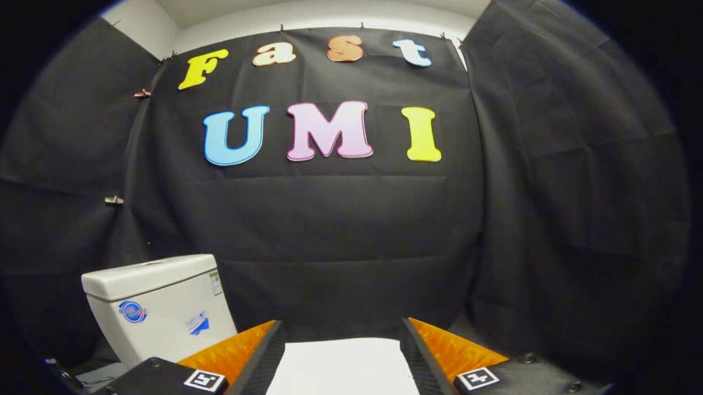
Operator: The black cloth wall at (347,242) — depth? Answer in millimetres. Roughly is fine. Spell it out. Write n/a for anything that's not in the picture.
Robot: nine hundred twelve millimetres
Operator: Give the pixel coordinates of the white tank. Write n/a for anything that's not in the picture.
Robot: (158,308)
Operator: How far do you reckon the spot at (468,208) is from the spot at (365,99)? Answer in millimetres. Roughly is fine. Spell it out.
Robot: seven hundred twenty-eight millimetres
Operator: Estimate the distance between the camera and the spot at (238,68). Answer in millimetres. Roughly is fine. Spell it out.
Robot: one thousand twenty millimetres
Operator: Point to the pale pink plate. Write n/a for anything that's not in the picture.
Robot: n/a
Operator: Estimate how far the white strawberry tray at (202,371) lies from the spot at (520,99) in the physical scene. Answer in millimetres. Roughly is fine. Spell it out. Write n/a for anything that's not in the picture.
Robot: n/a
